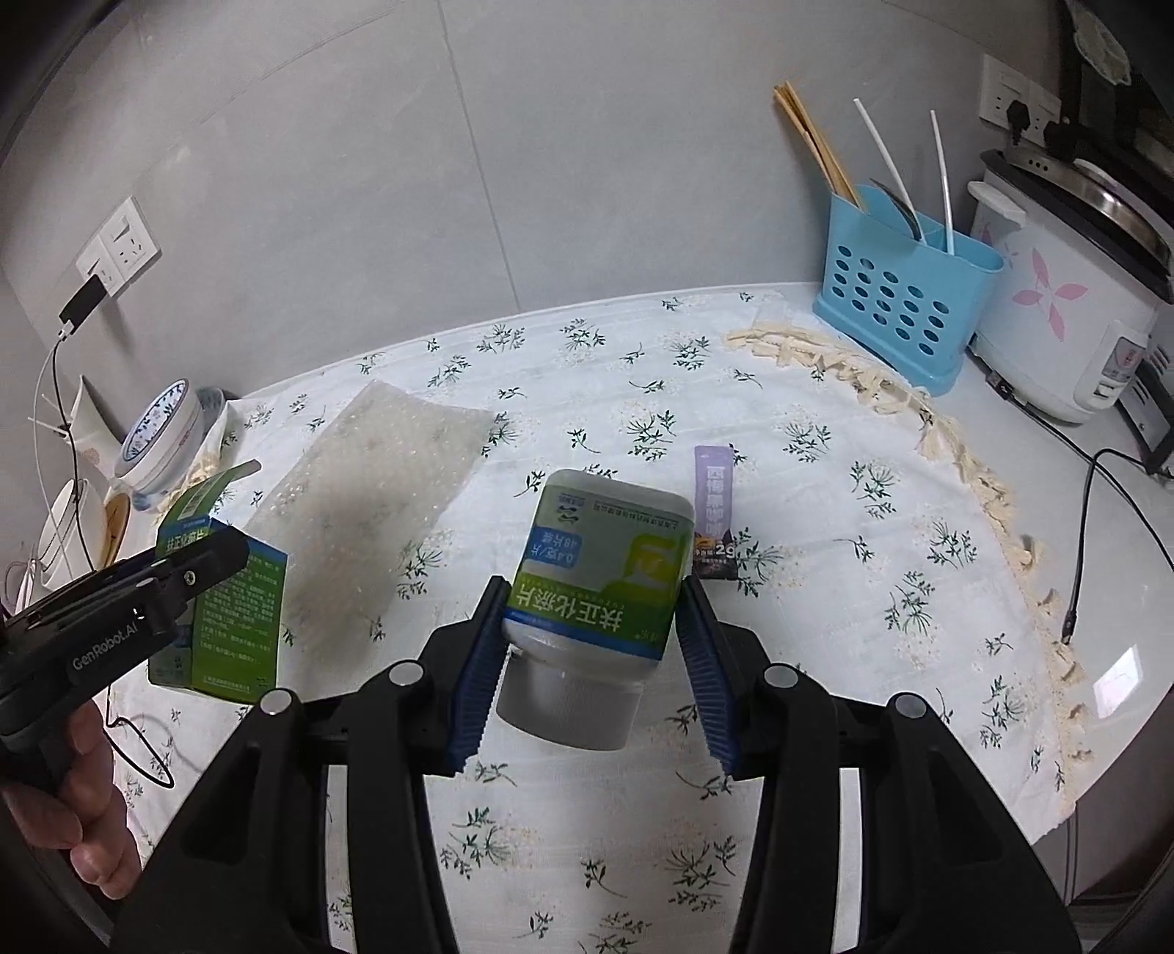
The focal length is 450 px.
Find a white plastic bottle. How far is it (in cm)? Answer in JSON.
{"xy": [593, 597], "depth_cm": 10.2}
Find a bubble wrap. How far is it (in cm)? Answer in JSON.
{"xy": [373, 485], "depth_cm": 32.9}
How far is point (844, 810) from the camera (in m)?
0.16
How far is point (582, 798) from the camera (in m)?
0.19
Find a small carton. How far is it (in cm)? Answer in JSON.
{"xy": [242, 601], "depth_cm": 15.3}
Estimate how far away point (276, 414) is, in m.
0.41
